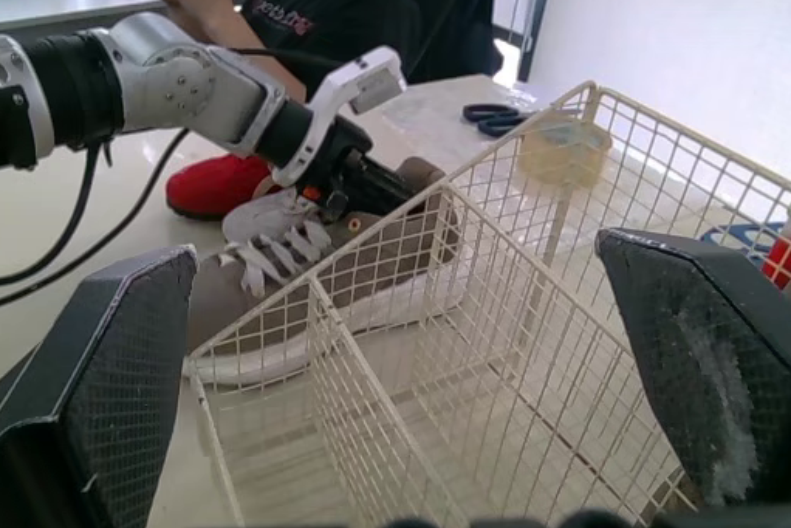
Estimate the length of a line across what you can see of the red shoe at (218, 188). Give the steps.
Physical span ≈ 5.4 cm
Edges: (211, 160), (225, 213)
Span in the image = √((225 − 211)² + (213 − 160)²) = 55 px
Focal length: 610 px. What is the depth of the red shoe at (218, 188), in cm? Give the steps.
Distance from the camera = focal length × physical span / span in the image = 610 × 5.4 / 55 = 59.9 cm
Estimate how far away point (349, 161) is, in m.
0.430
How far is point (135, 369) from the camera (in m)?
0.076
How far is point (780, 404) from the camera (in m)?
0.061
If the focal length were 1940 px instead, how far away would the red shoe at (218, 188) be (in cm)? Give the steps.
Distance from the camera = focal length × physical span / span in the image = 1940 × 5.4 / 55 = 190.5 cm
